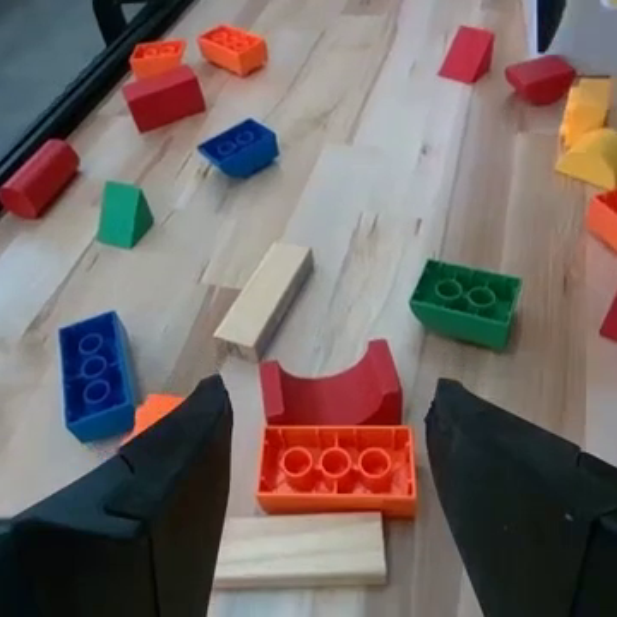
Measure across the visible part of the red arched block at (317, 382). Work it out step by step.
True span ≈ 6.0 cm
Edge pixels: (261, 382), (398, 382)
Apparent span = 398 - 261 = 137 px
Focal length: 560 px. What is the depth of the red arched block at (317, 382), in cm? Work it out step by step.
Distance = focal length * true span / apparent span = 560 * 6.0 / 137 = 24.5 cm
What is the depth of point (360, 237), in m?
0.341
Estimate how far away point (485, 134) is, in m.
0.387
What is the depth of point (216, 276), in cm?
33.9
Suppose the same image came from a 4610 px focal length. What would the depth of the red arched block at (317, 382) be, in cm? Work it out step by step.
Distance = focal length * true span / apparent span = 4610 * 6.0 / 137 = 201.9 cm
